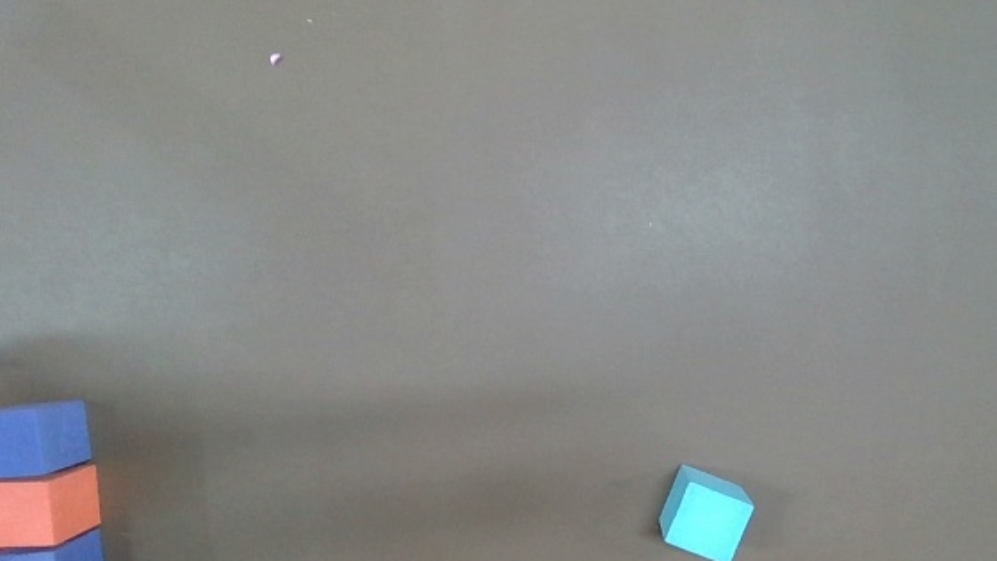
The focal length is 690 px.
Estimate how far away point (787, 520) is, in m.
0.651
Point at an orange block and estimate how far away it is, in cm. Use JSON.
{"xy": [48, 510], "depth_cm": 60.0}
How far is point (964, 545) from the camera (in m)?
0.649
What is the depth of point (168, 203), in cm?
63.3
